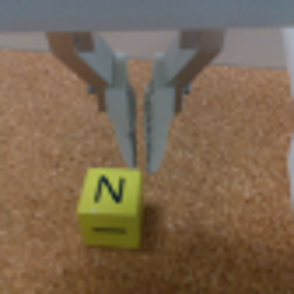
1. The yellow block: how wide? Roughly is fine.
4 centimetres
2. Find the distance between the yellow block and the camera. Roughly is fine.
21 centimetres
